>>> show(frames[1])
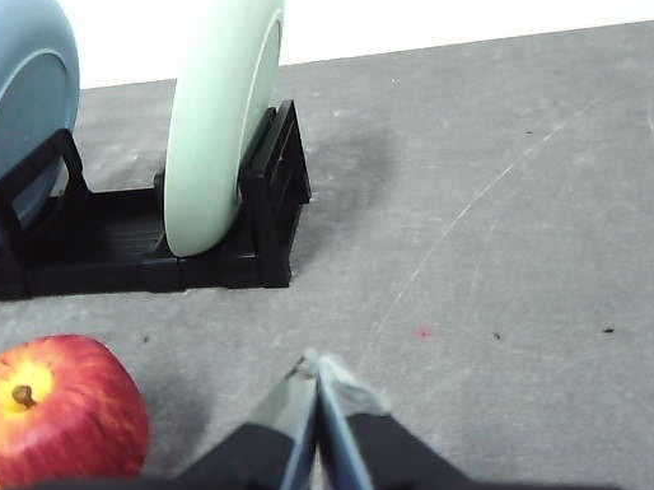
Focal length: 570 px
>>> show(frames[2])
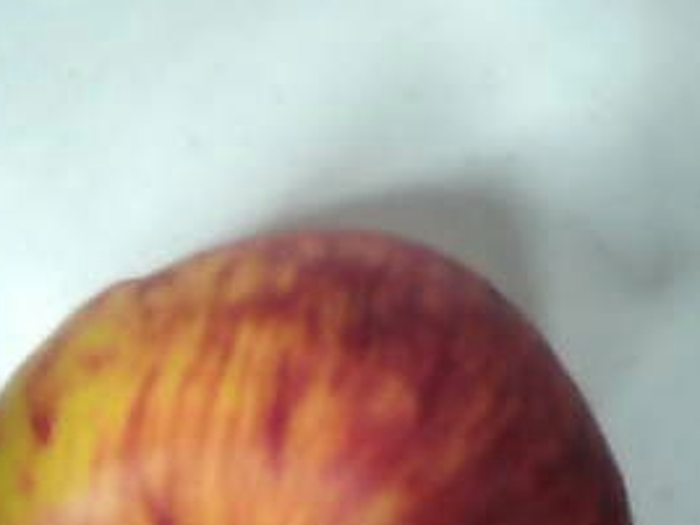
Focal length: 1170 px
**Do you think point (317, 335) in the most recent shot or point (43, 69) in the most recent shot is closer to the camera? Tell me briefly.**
Going with point (317, 335) in the most recent shot.

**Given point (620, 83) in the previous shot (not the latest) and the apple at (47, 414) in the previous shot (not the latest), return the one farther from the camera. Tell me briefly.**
Point (620, 83) in the previous shot (not the latest), by depth.

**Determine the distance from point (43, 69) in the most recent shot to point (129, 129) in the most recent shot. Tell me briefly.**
Roughly 0.5in.

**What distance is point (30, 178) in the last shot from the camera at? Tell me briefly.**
It's roughly 5.9in from the lens.

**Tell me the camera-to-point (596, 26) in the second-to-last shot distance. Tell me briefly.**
I'd estimate 27.3in.

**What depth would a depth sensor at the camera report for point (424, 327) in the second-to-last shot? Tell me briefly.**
The depth is 12.1in.

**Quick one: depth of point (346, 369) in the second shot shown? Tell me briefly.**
3.7in, roughly.

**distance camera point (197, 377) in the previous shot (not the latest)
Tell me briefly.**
Somewhere near 11.9in.

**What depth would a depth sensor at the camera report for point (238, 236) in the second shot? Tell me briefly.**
6.0in or so.

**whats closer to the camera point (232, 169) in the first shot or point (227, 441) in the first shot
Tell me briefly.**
Point (227, 441) in the first shot is closest.

